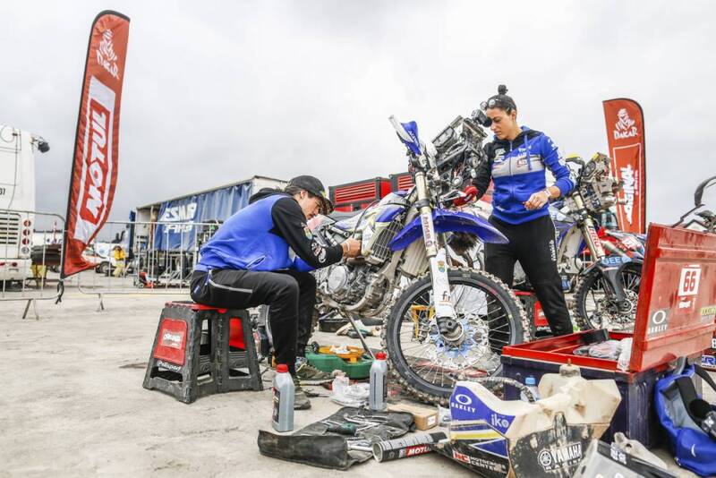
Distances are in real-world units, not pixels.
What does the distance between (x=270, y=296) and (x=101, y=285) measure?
11189 millimetres

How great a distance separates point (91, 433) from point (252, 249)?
129 cm

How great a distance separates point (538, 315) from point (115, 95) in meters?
6.68

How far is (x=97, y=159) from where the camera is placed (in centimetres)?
695

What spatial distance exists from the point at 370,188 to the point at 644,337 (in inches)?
556

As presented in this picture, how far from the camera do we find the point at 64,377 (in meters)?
3.20

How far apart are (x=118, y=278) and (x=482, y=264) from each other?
59.6ft

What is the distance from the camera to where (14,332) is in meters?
5.08

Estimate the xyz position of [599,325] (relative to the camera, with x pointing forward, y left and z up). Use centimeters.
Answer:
(467, -238, -85)

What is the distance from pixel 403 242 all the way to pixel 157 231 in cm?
1456

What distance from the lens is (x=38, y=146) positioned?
9.78m

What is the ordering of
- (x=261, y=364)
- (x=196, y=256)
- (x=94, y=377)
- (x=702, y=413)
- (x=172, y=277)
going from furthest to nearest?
(x=172, y=277) > (x=196, y=256) > (x=261, y=364) > (x=94, y=377) > (x=702, y=413)

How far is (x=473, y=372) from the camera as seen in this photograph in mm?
2840

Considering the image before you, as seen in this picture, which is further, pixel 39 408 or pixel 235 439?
pixel 39 408

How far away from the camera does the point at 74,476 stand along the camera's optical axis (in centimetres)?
170

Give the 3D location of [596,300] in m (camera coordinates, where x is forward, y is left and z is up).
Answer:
(4.72, -2.38, -0.61)

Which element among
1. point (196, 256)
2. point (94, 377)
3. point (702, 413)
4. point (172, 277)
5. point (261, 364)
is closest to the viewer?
point (702, 413)

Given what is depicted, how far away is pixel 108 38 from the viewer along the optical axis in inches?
285

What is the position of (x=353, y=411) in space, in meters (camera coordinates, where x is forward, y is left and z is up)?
(2.49, 0.03, -0.90)

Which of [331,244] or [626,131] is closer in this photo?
[331,244]

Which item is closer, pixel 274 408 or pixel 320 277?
pixel 274 408

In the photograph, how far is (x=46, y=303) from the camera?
8.02 metres

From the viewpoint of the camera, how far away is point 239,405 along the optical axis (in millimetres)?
2670
